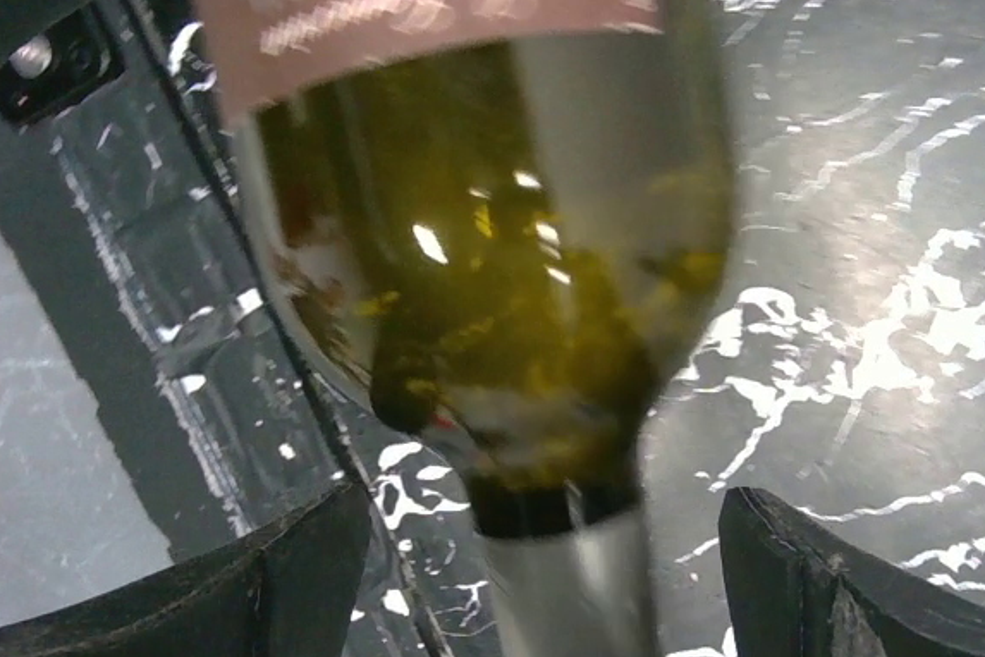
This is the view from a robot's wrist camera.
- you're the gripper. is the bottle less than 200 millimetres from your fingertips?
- Yes
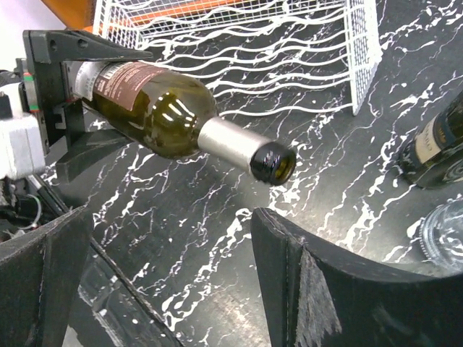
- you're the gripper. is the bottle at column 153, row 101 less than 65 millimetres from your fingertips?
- No
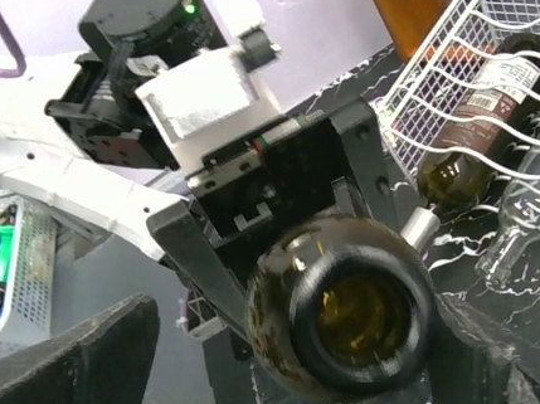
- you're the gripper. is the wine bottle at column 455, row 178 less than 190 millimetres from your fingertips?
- No
